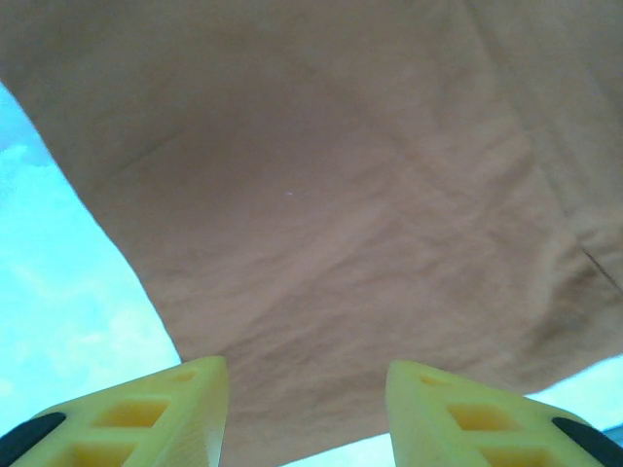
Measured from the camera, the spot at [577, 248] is 17.7 centimetres away.
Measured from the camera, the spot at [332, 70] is 17.9 centimetres away.
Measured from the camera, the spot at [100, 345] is 25.1 centimetres away.
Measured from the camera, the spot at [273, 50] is 17.9 centimetres away.
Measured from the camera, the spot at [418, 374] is 8.1 centimetres away.
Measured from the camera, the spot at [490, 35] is 16.6 centimetres away.
